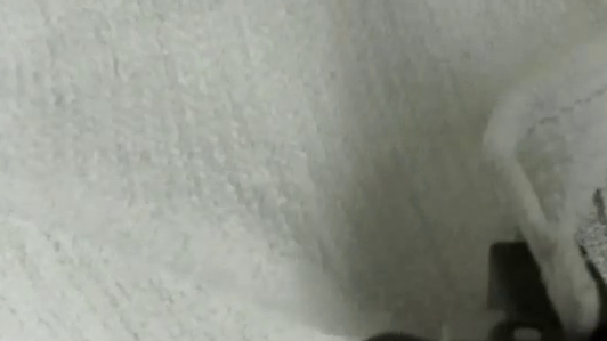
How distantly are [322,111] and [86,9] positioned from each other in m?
0.059

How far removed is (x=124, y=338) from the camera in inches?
8.77

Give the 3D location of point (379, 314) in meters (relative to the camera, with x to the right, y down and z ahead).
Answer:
(0.019, 0.036, 0.205)

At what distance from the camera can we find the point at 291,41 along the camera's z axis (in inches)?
7.85

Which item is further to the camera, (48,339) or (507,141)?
(48,339)

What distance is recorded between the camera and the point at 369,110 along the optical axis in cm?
19.9

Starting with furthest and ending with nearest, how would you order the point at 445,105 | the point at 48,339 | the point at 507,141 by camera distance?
the point at 48,339
the point at 445,105
the point at 507,141

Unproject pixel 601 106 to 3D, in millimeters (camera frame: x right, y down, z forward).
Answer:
(64, -14, 174)

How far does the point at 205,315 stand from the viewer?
0.717 ft

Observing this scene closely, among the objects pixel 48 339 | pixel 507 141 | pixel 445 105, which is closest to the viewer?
pixel 507 141

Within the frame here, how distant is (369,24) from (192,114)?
0.154 ft

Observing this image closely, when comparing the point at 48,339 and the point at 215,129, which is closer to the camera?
the point at 215,129

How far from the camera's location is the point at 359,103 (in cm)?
19.9

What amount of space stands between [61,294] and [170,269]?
3.0 centimetres

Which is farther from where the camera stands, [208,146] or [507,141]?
[208,146]

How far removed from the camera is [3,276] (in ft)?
0.722

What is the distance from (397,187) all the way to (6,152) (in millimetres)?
94

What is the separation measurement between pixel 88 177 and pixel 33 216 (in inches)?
0.70

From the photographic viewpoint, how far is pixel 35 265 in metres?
0.218

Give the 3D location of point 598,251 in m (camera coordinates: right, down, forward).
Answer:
(0.075, 0.021, 0.207)

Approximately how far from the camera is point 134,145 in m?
0.206

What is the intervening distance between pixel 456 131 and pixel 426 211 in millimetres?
20

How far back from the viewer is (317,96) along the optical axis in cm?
20.0
